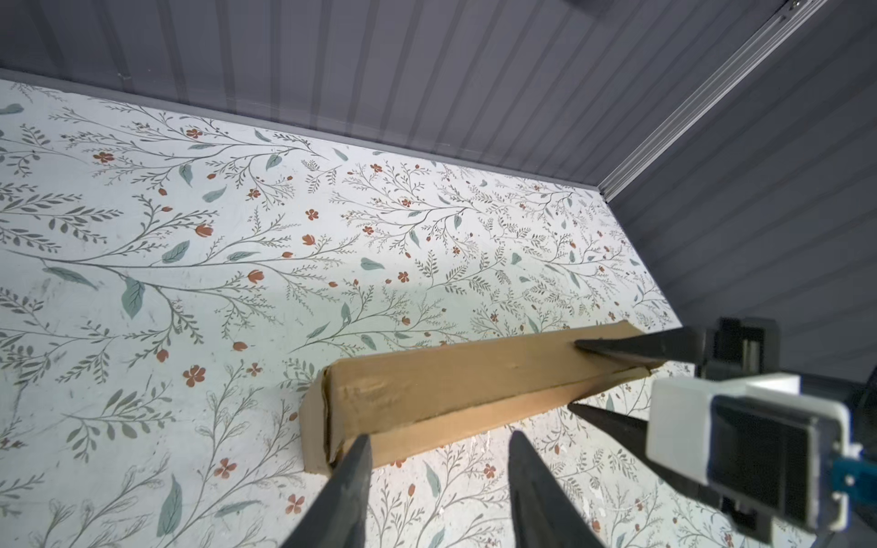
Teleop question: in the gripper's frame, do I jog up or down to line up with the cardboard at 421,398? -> Down
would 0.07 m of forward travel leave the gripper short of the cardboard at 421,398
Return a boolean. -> False
